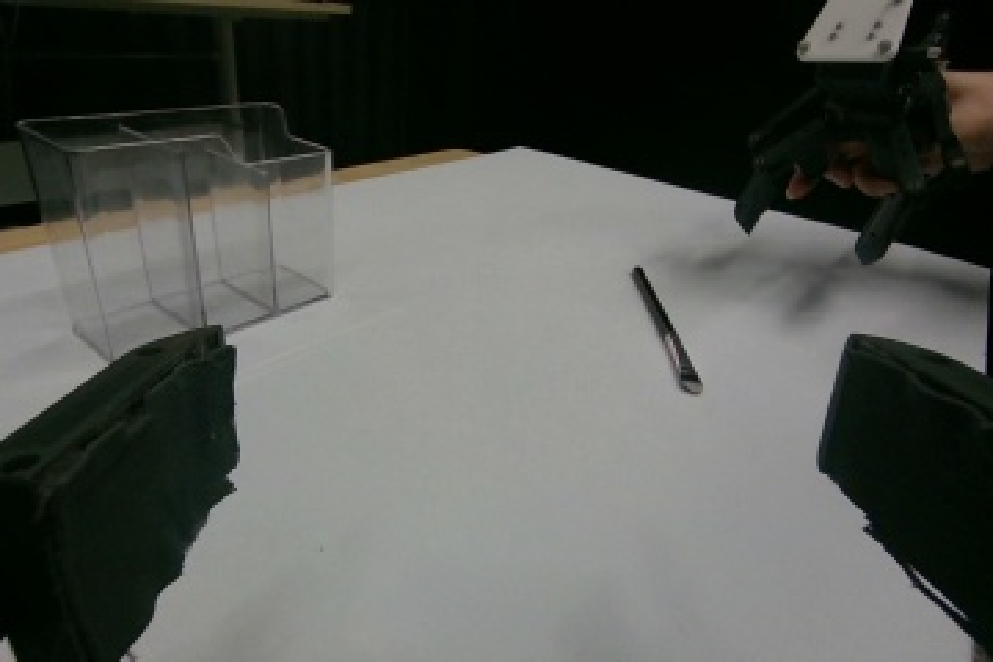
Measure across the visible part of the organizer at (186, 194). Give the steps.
True size ≈ 13.4 cm
Edge pixels: (50, 244), (328, 173)
Size in the image = √((328 - 50)² + (244 - 173)²) = 287 px
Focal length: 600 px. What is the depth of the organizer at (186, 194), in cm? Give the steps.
Distance = focal length × true size / size in the image = 600 × 13.4 / 287 = 28.0 cm
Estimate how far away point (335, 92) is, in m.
2.458
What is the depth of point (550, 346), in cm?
33.4
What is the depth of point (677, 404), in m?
0.295
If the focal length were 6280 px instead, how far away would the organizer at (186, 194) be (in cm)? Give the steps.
Distance = focal length × true size / size in the image = 6280 × 13.4 / 287 = 293.2 cm
